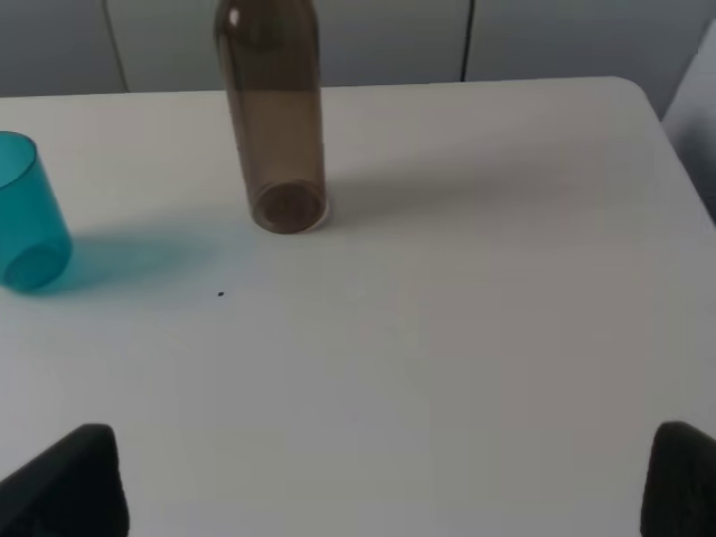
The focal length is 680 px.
[request] Along the viewing direction, how far away is the spot at (1,210)?
[A] 4235 mm
[B] 424 mm
[C] 1967 mm
[D] 913 mm
[reply] B
[request] Out of the spot at (330,356) and the spot at (247,236), which is closer in?
[A] the spot at (247,236)
[B] the spot at (330,356)
[reply] B
[request] what is distance of the spot at (495,251) to the camera
[A] 505 mm
[B] 722 mm
[reply] A
[request] which one is more distant the spot at (360,333) or the spot at (213,145)
[A] the spot at (213,145)
[B] the spot at (360,333)
[reply] A
[request] The spot at (247,236) is how far from the spot at (495,251)?
[A] 88 mm
[B] 42 mm
[C] 185 mm
[reply] C
[request] what's the real distance the spot at (387,255) to the spot at (213,145)
[A] 278 mm
[B] 191 mm
[reply] B
[request] Camera-to-spot at (387,255) range?
[A] 993 mm
[B] 501 mm
[reply] B
